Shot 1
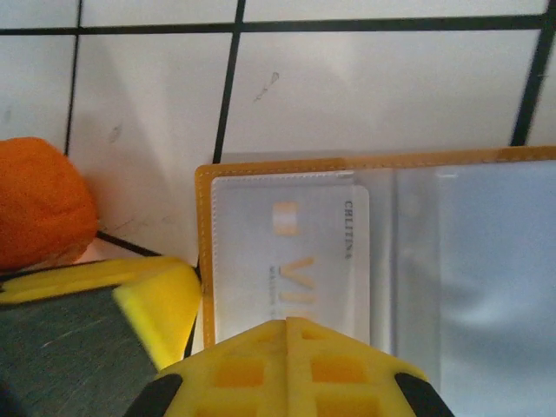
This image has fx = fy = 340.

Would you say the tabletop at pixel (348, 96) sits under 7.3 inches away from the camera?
Yes
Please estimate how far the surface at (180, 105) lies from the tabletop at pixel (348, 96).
2.9 inches
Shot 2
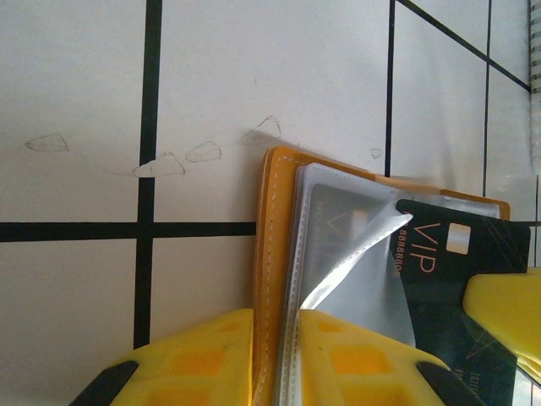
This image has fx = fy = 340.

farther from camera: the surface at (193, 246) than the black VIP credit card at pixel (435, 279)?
No
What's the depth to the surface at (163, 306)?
3.4 inches
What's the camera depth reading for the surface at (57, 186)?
2.8 inches
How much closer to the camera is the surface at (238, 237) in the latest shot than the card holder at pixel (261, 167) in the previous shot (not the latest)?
1.1 inches
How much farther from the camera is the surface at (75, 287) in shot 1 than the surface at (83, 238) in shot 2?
1.3 inches
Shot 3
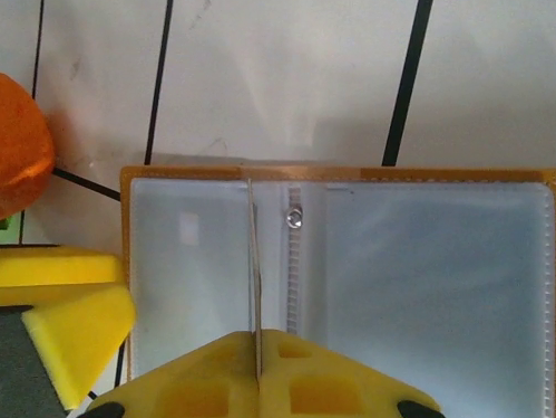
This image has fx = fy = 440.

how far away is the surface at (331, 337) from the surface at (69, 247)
5.1 inches
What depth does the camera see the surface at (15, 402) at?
4.8 inches
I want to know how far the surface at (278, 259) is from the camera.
5.4 inches
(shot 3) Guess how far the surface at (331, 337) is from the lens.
5.1 inches
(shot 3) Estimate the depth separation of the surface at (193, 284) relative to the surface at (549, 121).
1.9 inches
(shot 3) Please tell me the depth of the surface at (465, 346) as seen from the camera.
4.3 inches
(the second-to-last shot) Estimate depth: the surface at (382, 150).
5.5 inches
